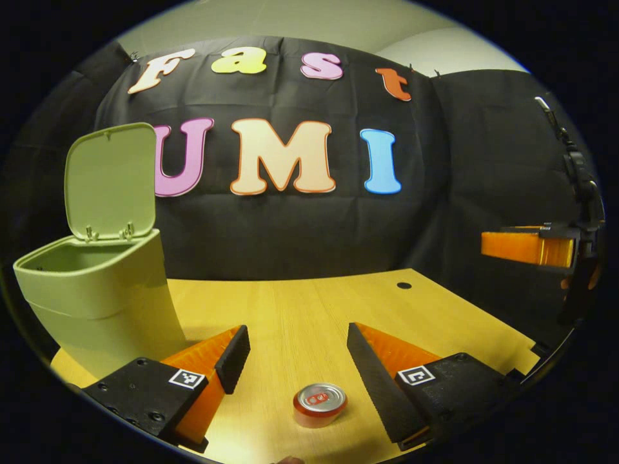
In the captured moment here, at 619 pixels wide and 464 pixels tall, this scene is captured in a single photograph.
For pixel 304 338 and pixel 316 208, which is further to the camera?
pixel 316 208

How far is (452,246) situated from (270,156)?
31.18 inches

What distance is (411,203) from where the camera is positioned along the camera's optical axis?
0.748 m

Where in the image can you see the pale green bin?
[105,296]

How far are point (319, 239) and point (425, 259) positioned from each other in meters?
0.498

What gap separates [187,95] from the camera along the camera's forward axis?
0.483 metres

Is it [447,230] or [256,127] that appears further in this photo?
[447,230]

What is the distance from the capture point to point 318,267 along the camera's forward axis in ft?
2.460

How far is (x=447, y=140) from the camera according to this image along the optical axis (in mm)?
683

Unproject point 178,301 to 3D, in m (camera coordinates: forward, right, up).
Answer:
(0.493, -0.387, -0.237)

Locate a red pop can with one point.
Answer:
(319, 405)

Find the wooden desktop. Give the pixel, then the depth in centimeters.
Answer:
(305, 309), 52.4 centimeters

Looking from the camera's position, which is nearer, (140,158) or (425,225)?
(140,158)

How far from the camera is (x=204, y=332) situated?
38.1cm

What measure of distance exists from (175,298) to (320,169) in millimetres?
663

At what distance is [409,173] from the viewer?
0.723 meters

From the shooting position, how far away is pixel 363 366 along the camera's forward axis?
9.7 cm

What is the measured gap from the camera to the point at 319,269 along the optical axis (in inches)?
29.66

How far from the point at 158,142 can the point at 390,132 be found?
33.60 inches

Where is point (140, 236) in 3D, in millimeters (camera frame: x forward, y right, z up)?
(235, -254, -7)
